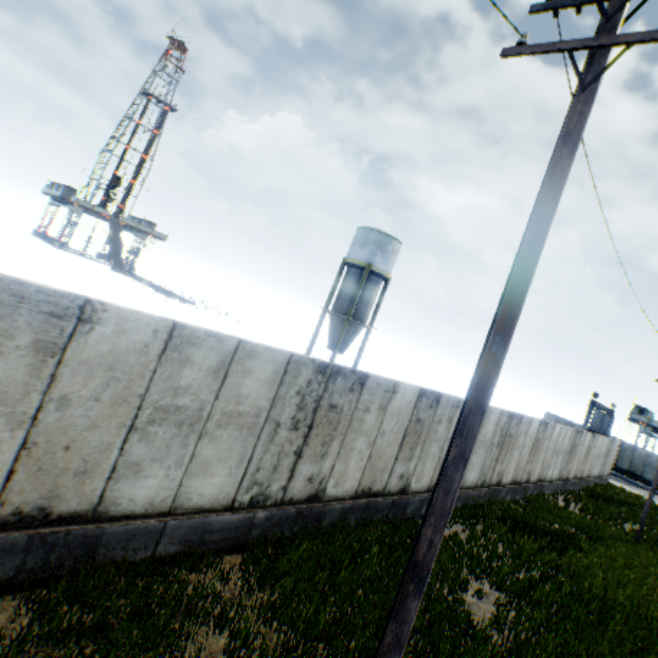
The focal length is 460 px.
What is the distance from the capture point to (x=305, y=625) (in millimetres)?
7588

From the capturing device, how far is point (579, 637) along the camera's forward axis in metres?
10.1

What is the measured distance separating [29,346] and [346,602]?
637 cm

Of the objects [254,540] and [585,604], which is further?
[585,604]

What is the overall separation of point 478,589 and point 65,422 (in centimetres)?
927

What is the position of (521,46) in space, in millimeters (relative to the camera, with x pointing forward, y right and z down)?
(5045, 2335, -3408)

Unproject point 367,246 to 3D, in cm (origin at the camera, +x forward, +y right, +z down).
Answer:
(3707, 330, -683)

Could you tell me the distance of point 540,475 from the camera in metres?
22.6

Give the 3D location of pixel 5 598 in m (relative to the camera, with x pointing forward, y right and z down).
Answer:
(6.48, -3.96, 3.27)

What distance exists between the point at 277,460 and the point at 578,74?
794cm

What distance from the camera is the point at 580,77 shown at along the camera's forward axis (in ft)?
14.9

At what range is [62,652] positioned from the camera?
6.02 meters

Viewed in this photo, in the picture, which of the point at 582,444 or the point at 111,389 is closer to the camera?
the point at 111,389

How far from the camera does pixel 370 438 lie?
37.1 ft

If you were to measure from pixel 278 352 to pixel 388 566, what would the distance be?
5.39 meters

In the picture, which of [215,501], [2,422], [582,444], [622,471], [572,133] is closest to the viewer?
[572,133]

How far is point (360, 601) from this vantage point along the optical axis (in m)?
8.64

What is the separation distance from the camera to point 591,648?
30.2 feet

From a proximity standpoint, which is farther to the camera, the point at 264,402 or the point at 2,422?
the point at 264,402

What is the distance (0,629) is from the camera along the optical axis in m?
5.76

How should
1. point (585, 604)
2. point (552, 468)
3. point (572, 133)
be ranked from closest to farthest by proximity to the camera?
point (572, 133) < point (585, 604) < point (552, 468)

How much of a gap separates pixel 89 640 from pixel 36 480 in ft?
6.38

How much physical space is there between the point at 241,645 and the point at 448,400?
865cm
